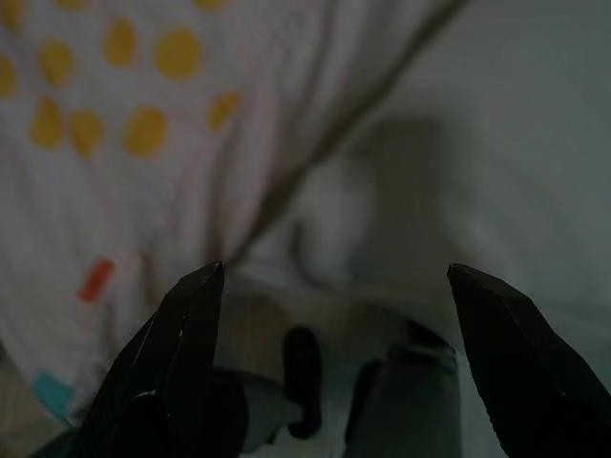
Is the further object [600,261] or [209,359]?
[600,261]

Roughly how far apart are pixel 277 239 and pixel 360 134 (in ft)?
0.27

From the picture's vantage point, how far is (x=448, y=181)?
21.5 cm

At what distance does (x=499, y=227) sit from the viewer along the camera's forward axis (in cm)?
20.6

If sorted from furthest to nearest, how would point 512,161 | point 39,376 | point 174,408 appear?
point 512,161 → point 39,376 → point 174,408

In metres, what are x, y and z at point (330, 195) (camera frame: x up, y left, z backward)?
(0.017, -0.015, -0.233)

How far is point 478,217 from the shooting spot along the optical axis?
0.21m

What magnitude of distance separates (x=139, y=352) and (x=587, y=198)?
0.21 m

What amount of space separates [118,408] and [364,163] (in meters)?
0.19

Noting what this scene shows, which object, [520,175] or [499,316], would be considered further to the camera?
[520,175]

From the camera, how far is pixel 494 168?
0.679 ft

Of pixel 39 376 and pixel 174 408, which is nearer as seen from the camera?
pixel 174 408

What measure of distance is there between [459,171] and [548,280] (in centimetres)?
7.3

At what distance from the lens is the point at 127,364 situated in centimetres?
7.0

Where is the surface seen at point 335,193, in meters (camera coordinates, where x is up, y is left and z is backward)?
(0.018, -0.018, -0.232)

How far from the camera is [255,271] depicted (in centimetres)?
25.7

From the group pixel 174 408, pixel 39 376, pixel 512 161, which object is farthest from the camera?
pixel 512 161

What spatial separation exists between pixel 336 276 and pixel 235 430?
225 millimetres

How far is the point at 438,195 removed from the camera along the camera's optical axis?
216mm

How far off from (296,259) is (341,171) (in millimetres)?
63

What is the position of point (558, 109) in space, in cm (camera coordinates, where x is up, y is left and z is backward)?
(6.0, -13.2, -20.1)

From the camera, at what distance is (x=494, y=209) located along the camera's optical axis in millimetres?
207

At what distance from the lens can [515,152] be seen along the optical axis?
8.04 inches
